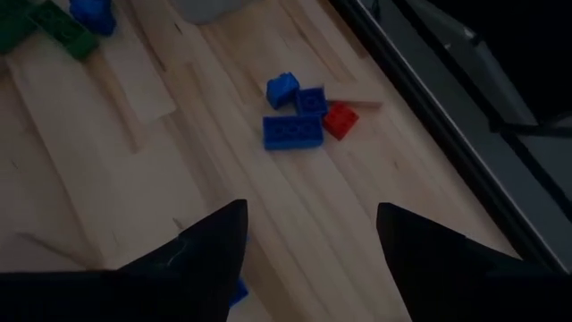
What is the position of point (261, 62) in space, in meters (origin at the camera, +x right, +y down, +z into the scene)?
(-0.033, -0.125, 0.362)

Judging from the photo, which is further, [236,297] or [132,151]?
[132,151]

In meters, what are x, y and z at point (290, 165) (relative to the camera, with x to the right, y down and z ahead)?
(0.002, 0.004, 0.328)

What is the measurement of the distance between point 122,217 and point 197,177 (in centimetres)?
8.2

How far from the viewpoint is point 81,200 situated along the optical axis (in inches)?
11.35

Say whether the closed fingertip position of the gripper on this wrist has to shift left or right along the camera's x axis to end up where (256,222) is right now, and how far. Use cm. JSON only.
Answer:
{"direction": "left", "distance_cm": 4.4}

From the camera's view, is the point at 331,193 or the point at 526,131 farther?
the point at 526,131

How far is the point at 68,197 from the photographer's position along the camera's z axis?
28.8 centimetres

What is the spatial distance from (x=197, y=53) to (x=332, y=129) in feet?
0.622

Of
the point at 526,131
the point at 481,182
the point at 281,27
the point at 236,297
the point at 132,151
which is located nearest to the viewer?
the point at 236,297

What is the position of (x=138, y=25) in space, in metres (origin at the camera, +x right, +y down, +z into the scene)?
(-0.184, -0.168, 0.353)

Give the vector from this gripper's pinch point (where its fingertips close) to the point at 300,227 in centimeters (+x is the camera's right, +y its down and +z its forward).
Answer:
(0.3, 5.1, 20.1)

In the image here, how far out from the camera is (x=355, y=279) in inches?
11.91

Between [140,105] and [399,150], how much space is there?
307 millimetres

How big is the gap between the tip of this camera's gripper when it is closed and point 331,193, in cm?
22.0

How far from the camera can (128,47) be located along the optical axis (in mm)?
343

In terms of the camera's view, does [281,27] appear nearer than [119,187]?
No

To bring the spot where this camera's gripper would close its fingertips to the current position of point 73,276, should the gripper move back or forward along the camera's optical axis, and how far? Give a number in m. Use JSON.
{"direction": "back", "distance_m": 0.074}

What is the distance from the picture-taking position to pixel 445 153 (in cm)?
35.9

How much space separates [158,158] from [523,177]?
1627mm

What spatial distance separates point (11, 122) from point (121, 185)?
0.440 feet

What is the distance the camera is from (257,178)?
31.9cm

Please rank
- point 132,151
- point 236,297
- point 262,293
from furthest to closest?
point 132,151, point 262,293, point 236,297

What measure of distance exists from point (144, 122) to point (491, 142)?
1.559 m

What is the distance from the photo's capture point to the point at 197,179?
0.310 metres

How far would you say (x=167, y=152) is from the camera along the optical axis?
0.314 meters

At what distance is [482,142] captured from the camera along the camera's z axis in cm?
137.8
